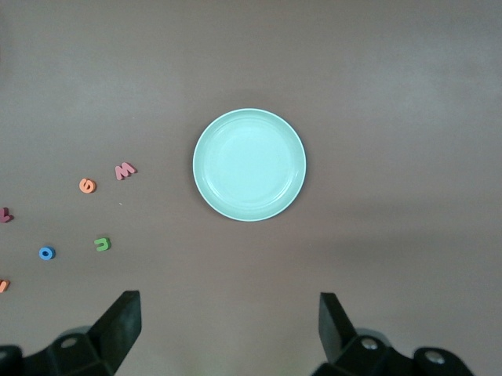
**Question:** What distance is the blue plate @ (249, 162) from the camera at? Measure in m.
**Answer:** 0.553 metres

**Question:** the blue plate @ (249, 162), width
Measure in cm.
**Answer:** 19.8 centimetres

